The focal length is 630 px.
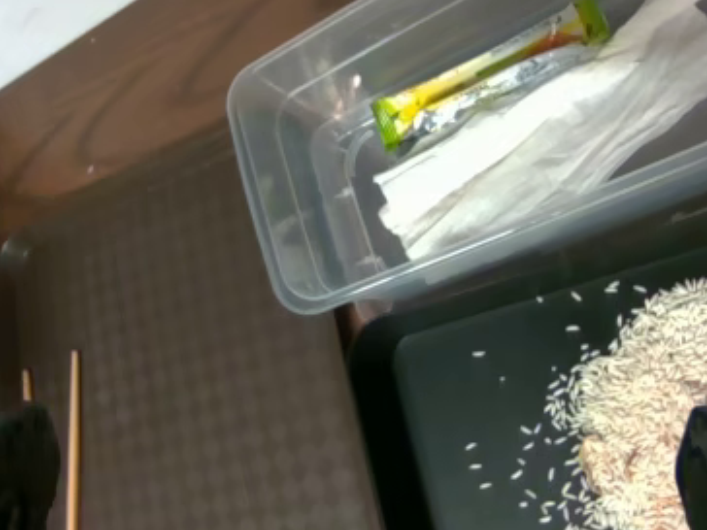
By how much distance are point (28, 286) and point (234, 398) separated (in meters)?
0.221

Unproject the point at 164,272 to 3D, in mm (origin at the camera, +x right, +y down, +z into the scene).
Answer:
(-135, 5, 451)

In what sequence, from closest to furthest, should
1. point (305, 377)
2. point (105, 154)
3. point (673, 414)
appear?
1. point (673, 414)
2. point (305, 377)
3. point (105, 154)

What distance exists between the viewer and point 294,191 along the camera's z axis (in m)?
0.326

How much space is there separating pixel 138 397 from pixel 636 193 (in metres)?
0.347

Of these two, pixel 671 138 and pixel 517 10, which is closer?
pixel 671 138

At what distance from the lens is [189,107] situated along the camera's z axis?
46.5cm

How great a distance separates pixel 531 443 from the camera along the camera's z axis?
1.096ft

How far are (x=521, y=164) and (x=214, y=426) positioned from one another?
0.832 ft

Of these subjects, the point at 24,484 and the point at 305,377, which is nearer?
the point at 24,484

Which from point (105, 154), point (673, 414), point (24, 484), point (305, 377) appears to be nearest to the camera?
point (24, 484)

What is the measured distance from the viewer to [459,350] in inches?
14.03

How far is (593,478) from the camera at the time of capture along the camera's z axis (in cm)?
31.8

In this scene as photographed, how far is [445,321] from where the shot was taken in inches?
14.22

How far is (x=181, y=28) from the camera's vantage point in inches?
18.85

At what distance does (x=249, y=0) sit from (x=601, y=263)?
0.309 metres

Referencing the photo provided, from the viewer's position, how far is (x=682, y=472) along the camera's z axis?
10.0cm

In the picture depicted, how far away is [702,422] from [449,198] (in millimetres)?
261

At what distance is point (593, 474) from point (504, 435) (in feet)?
0.156

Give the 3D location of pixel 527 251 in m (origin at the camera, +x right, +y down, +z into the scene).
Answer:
(0.094, -0.008, 0.338)

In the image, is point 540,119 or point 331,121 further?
point 331,121

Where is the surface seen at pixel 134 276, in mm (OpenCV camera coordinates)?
(-159, 8, 463)

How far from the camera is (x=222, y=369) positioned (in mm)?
420
